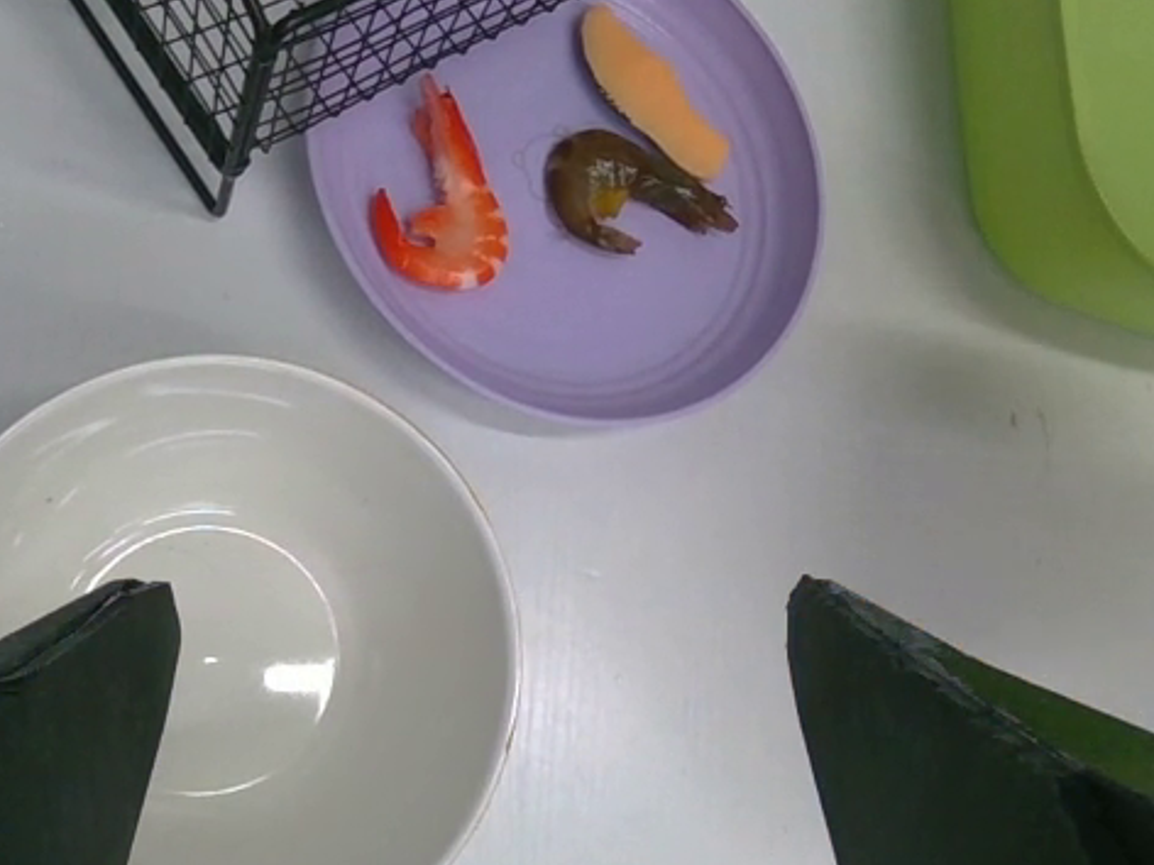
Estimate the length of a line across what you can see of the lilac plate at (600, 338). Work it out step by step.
Real size ≈ 15.5 cm
Edges: (501, 37), (686, 409)
Size in the image = √((686 - 501)² + (409 - 37)²) = 415 px
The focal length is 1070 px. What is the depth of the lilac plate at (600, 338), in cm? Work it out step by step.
Depth = focal length × real size / size in the image = 1070 × 15.5 / 415 = 40.0 cm
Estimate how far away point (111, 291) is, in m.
0.339
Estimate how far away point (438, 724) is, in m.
0.310
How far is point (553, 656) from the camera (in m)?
0.368
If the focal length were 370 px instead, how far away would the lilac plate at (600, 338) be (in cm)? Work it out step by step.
Depth = focal length × real size / size in the image = 370 × 15.5 / 415 = 13.8 cm
